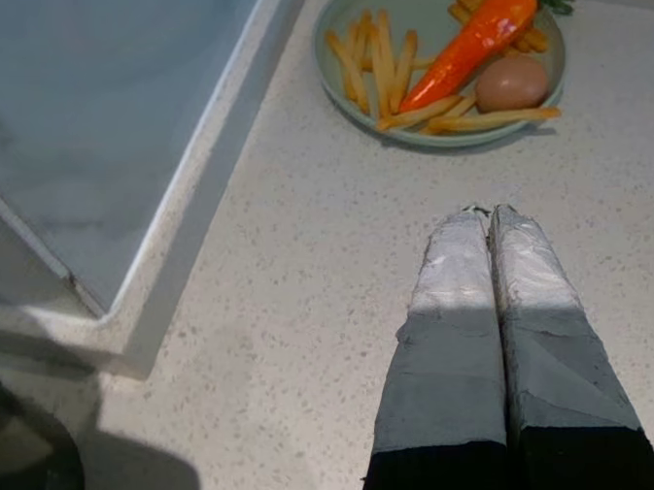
[request] So how far away from us is the spot at x=160, y=278 in this picture?
[reply] approximately 39.1 centimetres
[request] What's the range from the camera to the spot at x=230, y=364?
[reply] approximately 39.4 centimetres
[request] From this vantage point, how far off is the spot at x=343, y=187?
[reply] approximately 45.6 centimetres
[request] Find the real distance, not the image one, between the spot at x=363, y=304 and the spot at x=230, y=364.
[reply] approximately 8.9 centimetres
